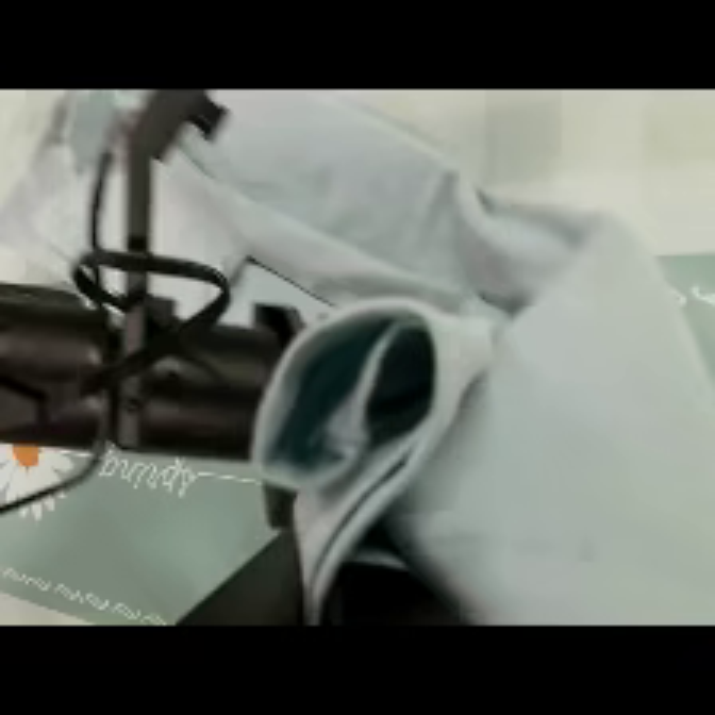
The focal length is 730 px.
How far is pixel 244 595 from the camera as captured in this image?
143mm

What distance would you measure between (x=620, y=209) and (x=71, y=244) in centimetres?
38.7

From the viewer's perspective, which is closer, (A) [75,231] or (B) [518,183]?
(B) [518,183]

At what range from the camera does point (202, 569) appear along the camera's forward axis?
50.2 cm

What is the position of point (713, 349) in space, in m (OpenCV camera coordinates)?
(0.182, -0.022, 0.331)

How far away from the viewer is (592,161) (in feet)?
1.166

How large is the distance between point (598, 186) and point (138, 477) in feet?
1.176

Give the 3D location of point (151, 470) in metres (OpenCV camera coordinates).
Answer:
(-0.115, 0.053, 0.528)

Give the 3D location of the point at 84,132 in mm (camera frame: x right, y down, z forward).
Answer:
(-166, -195, 539)

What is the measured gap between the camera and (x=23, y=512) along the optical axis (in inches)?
23.83

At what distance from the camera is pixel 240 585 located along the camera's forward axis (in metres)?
0.149

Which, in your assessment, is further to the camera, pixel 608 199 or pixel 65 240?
pixel 65 240

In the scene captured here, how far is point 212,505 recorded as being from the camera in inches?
19.55

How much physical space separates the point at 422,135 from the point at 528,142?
0.060 m

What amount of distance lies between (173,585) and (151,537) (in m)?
0.038

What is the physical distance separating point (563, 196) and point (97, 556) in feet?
1.357

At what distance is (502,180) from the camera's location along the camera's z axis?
0.379 metres

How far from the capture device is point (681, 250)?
0.336 m

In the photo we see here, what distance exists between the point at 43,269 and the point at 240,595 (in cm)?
49.1

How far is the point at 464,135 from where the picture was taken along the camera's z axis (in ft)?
1.279

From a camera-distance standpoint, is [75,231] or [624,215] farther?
[75,231]
